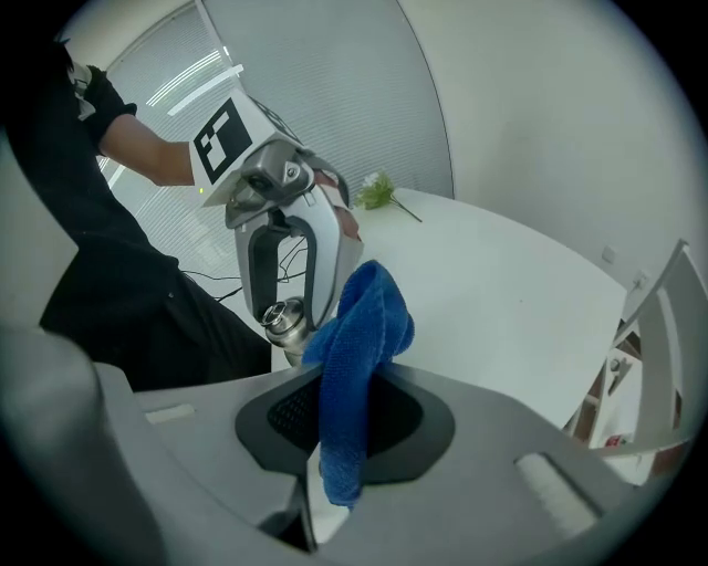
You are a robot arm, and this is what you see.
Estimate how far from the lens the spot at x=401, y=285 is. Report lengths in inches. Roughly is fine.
11 in

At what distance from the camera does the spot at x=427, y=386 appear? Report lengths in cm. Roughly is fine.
7 cm

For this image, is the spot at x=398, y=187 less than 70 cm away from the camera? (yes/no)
no

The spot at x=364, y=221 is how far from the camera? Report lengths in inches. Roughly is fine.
21 in

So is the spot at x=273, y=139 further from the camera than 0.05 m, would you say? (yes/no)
yes

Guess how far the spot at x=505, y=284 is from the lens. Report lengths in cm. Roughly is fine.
20 cm

